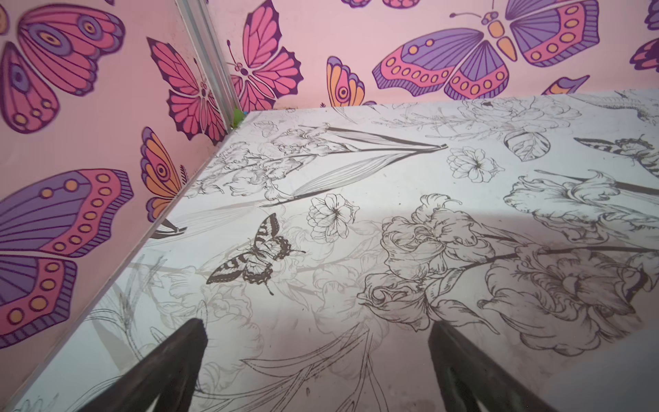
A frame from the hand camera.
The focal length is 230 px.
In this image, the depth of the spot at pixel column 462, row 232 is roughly 20.9 cm.
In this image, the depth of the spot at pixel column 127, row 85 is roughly 30.1 cm.
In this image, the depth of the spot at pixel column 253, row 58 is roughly 43.7 cm.
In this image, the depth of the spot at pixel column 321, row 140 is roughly 35.2 cm.
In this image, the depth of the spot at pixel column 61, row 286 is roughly 24.0 cm.
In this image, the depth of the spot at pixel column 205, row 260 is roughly 22.6 cm.
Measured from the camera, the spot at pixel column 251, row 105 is 49.9 cm away.
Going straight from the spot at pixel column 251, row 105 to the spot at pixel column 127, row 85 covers 23.0 cm.
